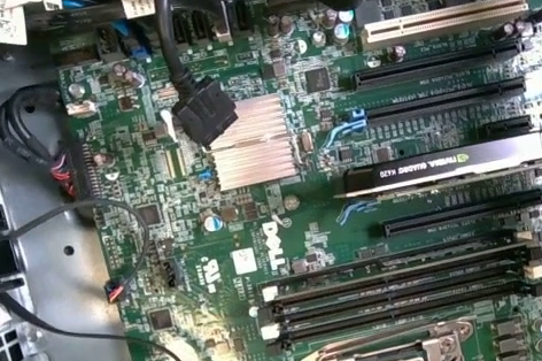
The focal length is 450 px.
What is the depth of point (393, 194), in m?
0.183
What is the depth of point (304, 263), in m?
0.257
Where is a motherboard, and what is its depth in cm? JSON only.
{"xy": [390, 243], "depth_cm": 25.8}
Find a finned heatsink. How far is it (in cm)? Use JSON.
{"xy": [253, 153], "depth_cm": 24.0}
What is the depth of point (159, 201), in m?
0.250
